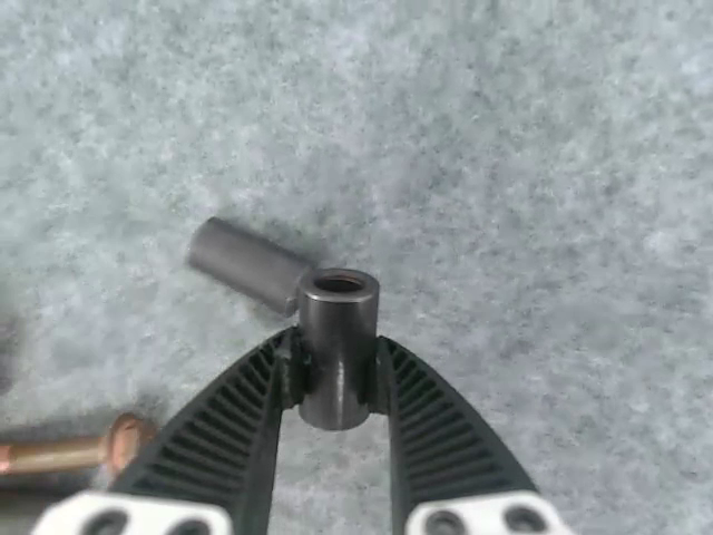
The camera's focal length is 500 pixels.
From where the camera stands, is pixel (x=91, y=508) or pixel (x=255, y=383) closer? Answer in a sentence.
Of pixel (x=91, y=508) and pixel (x=255, y=383), nearest the camera position is pixel (x=91, y=508).

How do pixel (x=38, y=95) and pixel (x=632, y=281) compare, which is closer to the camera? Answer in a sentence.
Of pixel (x=38, y=95) and pixel (x=632, y=281), the lower depth value goes to pixel (x=632, y=281).

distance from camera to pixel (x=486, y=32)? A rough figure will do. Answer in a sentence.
In this image, the depth of pixel (x=486, y=32) is roughly 154 millimetres.

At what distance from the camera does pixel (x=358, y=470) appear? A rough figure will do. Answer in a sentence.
The image puts pixel (x=358, y=470) at a depth of 154 millimetres.

